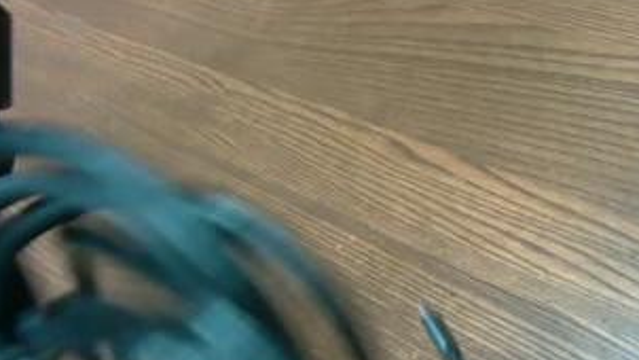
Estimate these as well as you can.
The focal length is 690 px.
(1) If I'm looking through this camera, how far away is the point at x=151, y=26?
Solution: ~70.6 cm
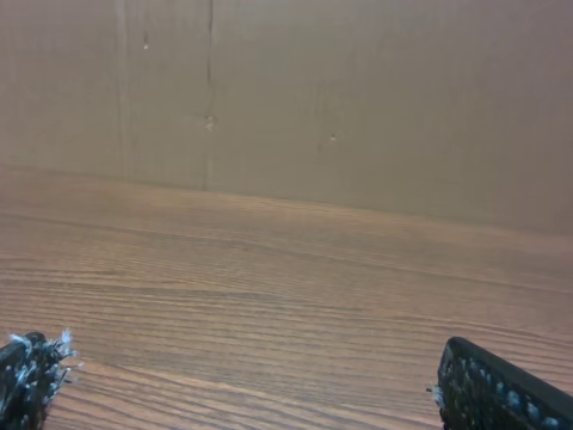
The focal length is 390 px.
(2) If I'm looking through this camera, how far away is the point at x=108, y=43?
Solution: ~56.0 cm
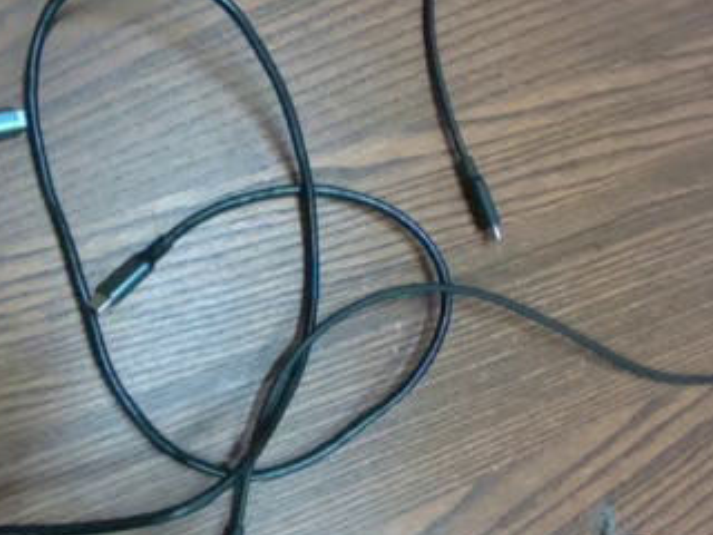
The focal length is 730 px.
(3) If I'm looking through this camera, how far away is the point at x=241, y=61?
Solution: ~32.4 cm
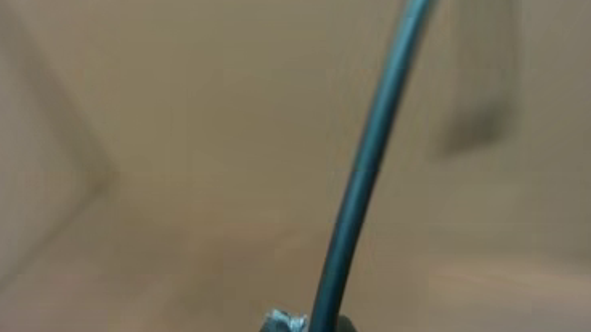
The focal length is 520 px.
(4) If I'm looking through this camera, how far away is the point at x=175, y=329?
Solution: ~80.3 cm
